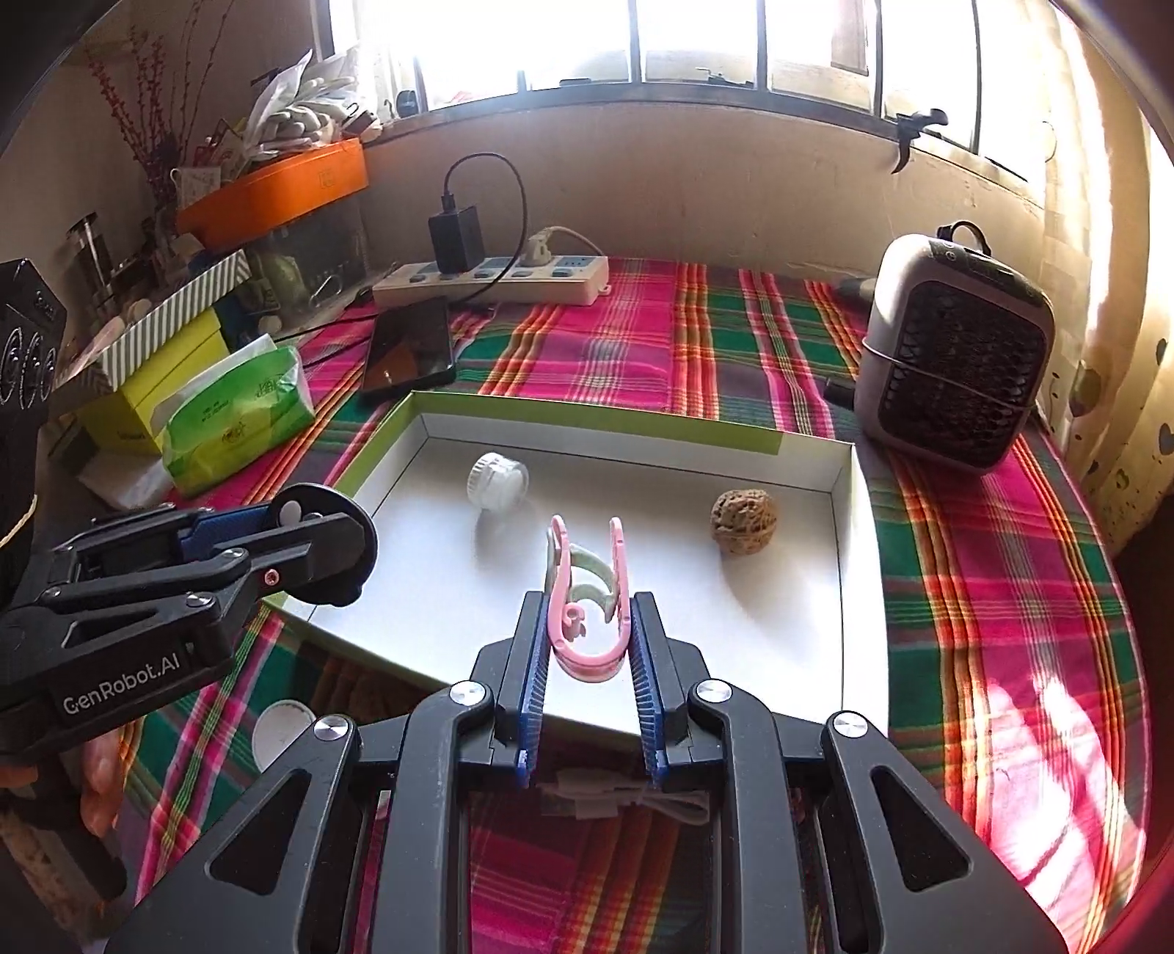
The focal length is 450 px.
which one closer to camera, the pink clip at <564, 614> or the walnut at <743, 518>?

The pink clip.

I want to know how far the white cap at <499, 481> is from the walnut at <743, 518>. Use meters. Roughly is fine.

~0.11 meters.

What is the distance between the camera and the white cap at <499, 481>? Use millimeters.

~205 millimeters.

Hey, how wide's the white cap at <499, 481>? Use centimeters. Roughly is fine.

~3 centimeters.

